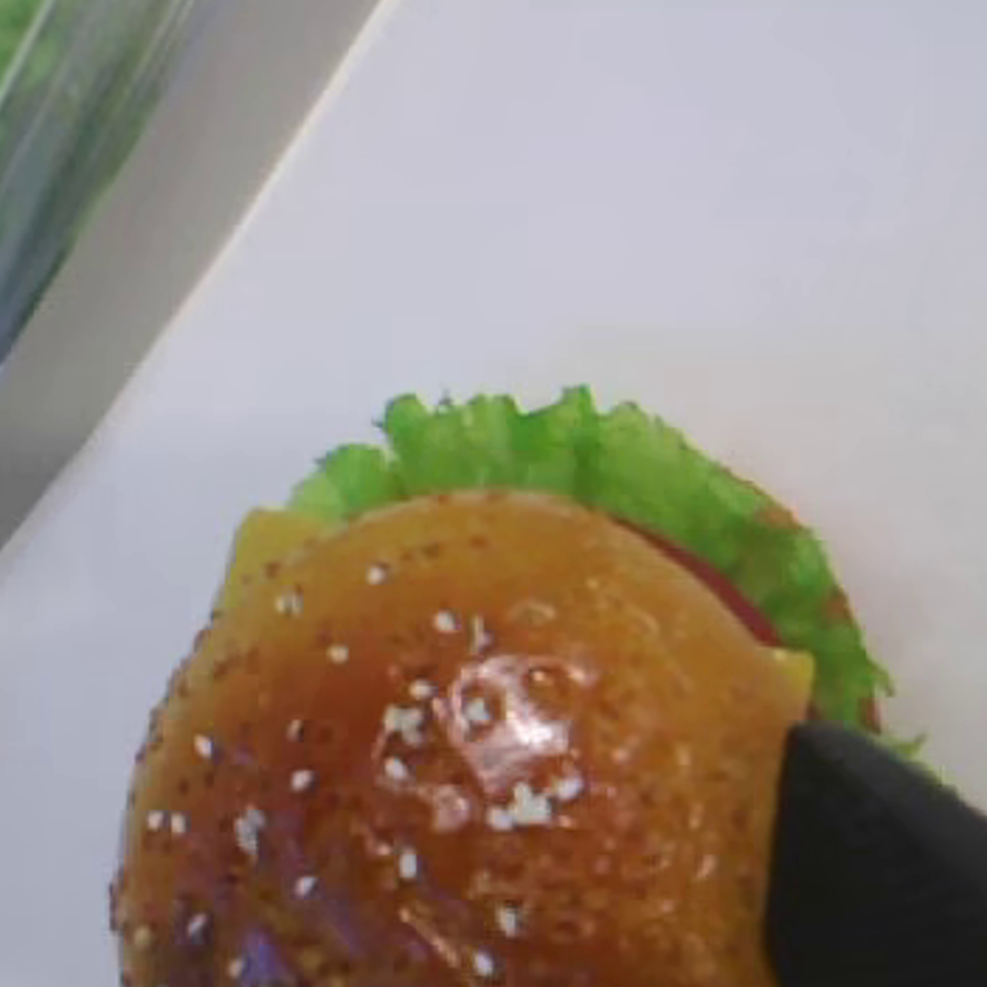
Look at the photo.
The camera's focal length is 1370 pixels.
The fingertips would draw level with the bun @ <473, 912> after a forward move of 0.6 cm.
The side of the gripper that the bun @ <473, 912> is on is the right.
